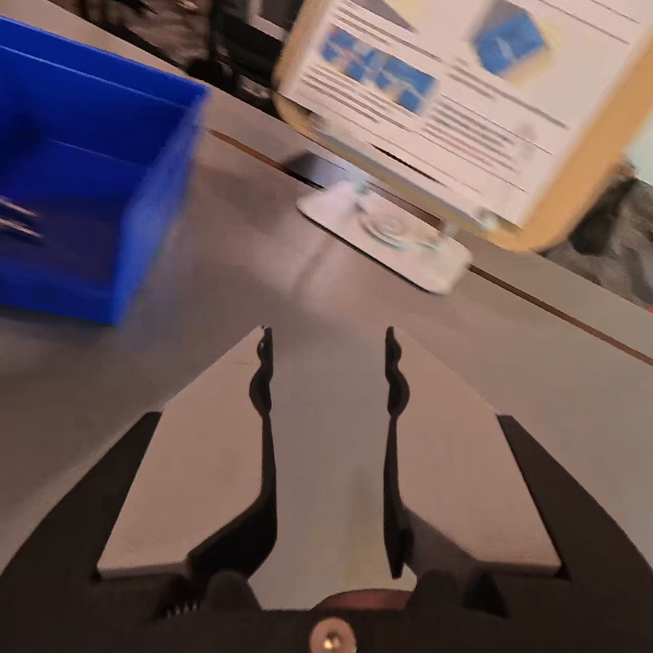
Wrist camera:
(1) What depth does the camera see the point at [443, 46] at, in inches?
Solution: Roughly 16.3 in.
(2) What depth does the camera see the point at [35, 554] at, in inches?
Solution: Roughly 2.4 in.
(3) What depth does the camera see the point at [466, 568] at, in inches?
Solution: Roughly 2.3 in.
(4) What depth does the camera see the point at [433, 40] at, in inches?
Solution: Roughly 16.4 in.
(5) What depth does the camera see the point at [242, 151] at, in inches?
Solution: Roughly 24.5 in.
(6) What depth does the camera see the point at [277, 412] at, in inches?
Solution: Roughly 12.0 in.
